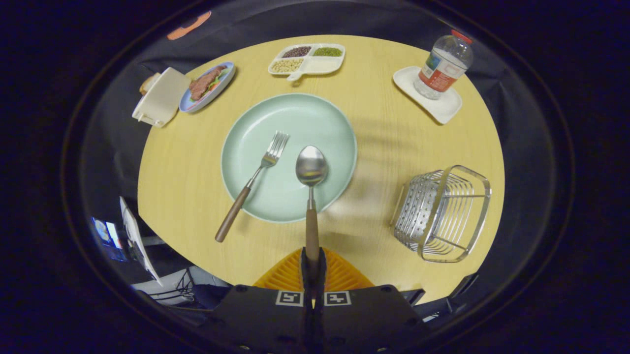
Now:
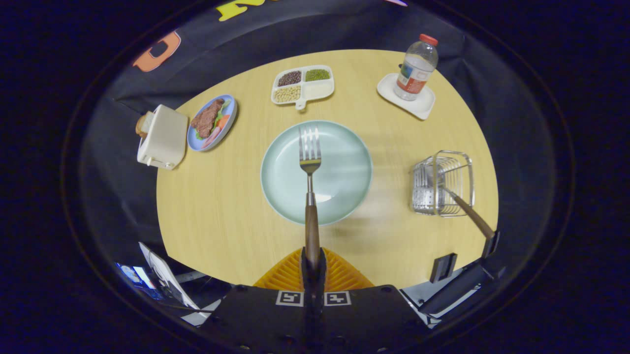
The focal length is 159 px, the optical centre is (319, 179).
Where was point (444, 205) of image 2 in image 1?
[435, 237]
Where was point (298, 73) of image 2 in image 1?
[308, 48]
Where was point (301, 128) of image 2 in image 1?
[286, 100]
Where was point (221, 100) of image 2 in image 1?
[223, 67]
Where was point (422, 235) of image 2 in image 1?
[393, 264]
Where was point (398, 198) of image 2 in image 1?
[377, 213]
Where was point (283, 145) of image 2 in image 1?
[262, 115]
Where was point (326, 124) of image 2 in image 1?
[315, 100]
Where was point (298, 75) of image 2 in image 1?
[306, 50]
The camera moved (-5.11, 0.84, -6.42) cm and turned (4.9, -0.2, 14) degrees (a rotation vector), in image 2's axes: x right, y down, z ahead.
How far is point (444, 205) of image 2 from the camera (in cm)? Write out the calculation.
Match in image 1: (435, 237)
Lens distortion: too large to triangulate
Depth by eye ≈ 22.9 cm
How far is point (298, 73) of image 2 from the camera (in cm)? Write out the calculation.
Match in image 1: (308, 48)
Lens distortion: too large to triangulate
Depth by eye ≈ 34.5 cm
